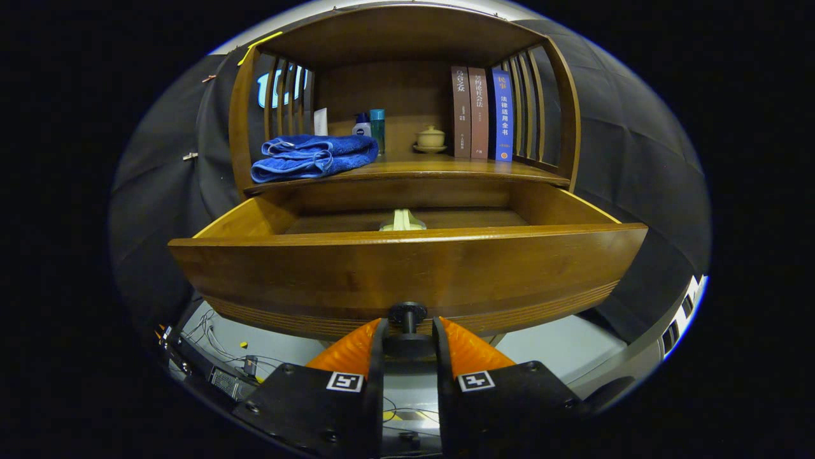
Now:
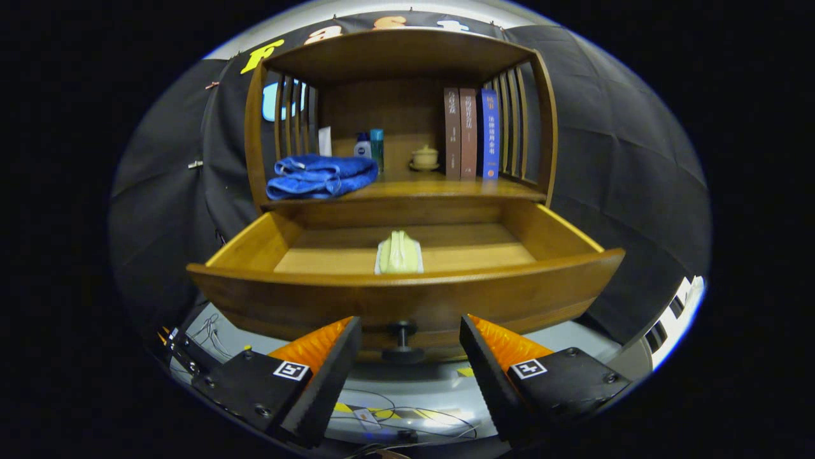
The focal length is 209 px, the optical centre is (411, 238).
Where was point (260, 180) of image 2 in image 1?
[245, 163]
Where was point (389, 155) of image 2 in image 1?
[391, 138]
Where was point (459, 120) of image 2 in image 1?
[468, 99]
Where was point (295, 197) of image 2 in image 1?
[282, 178]
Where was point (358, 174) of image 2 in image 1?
[355, 153]
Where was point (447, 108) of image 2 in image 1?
[455, 86]
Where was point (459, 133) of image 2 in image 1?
[469, 112]
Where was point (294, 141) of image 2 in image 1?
[286, 124]
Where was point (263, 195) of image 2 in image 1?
[247, 178]
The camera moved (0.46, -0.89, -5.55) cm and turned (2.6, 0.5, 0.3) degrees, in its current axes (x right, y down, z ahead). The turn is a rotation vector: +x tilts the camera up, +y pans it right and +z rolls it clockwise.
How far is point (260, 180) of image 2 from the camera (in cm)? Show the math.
Same point in image 1: (245, 163)
Lens distortion: too large to triangulate
Estimated depth ~ 29.9 cm
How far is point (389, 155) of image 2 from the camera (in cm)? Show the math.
Same point in image 1: (391, 138)
Lens distortion: too large to triangulate
Estimated depth ~ 60.6 cm
